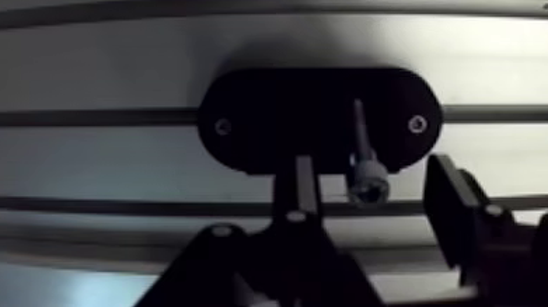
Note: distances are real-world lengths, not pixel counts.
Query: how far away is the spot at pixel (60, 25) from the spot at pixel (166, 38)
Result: approx. 0.049 m
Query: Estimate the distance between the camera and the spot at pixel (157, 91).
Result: approx. 0.231 m
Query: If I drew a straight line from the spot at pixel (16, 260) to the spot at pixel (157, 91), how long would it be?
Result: approx. 0.134 m
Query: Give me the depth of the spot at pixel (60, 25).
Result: approx. 0.217 m
